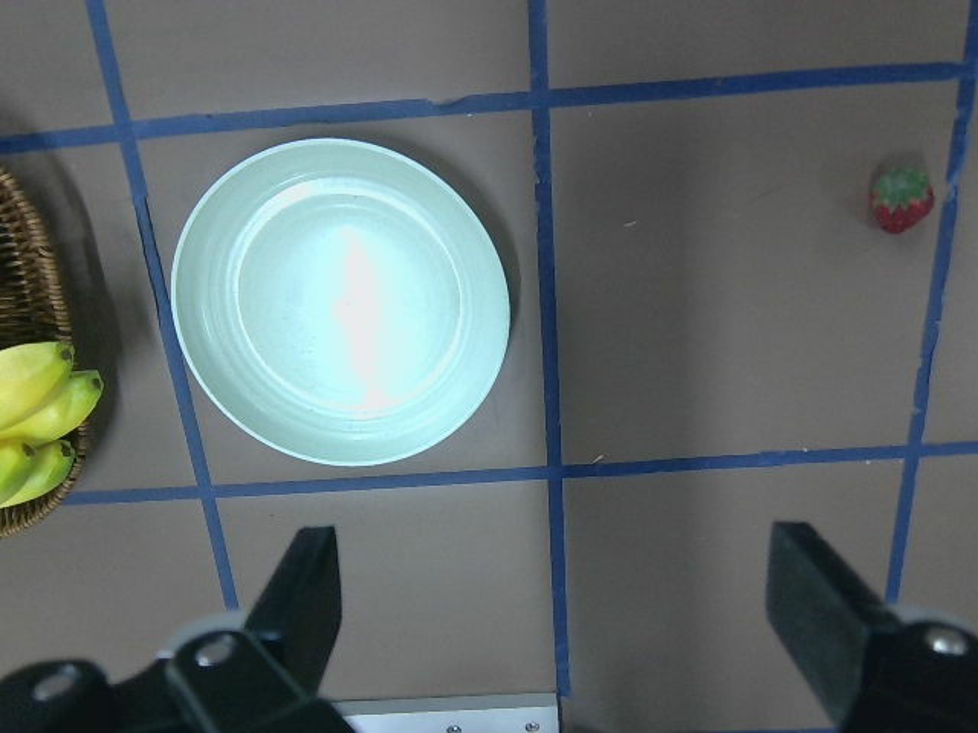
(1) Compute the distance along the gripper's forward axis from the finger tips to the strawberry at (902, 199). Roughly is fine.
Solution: 0.26 m
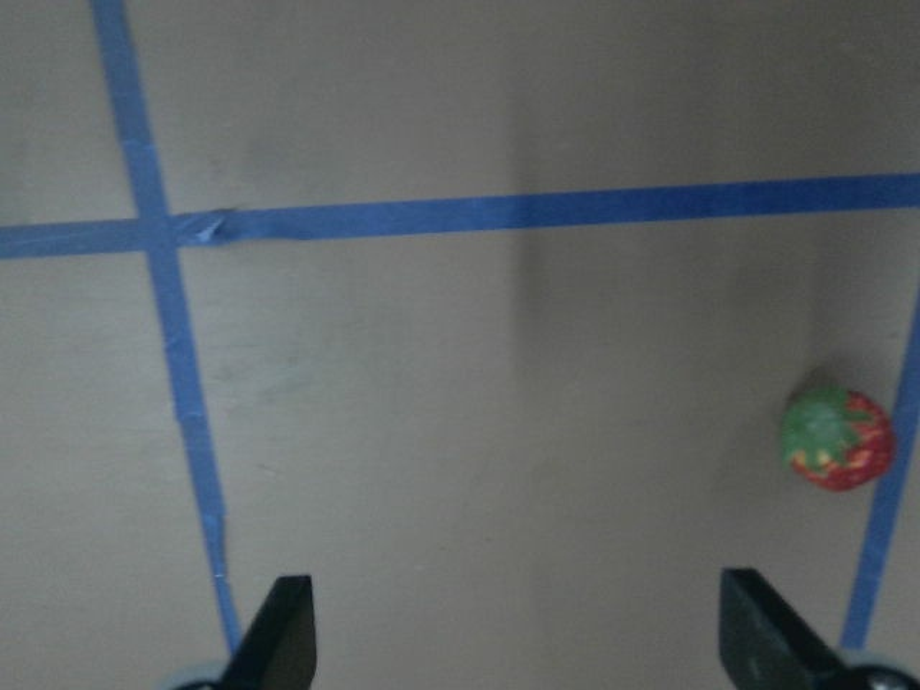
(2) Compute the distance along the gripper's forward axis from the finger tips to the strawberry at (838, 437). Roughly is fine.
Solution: 0.04 m
